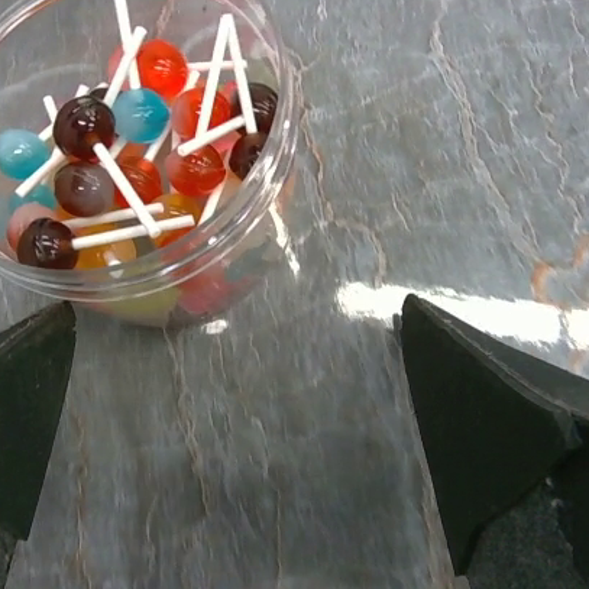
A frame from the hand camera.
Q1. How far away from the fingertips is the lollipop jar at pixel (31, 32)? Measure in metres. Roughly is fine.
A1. around 0.13 m

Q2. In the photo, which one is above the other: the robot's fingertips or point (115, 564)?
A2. the robot's fingertips

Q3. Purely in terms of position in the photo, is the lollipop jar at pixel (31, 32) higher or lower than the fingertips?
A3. higher

